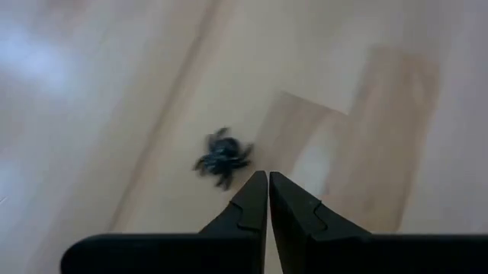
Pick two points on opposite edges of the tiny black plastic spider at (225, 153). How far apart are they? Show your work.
Physical span ≈ 2.5 cm
Opposite edges: (211, 175), (236, 138)
Span in pixels = √((236 − 211)² + (175 − 138)²) = 45 px
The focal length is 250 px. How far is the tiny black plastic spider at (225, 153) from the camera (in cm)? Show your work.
Distance = focal length × physical span ÷ span in pixels = 250 × 2.5 ÷ 45 = 13.9 cm
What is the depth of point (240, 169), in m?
0.137
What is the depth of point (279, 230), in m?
0.087
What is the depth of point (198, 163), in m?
0.139
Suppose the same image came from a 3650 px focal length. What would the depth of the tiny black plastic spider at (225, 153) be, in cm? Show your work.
Distance = focal length × physical span ÷ span in pixels = 3650 × 2.5 ÷ 45 = 202.8 cm
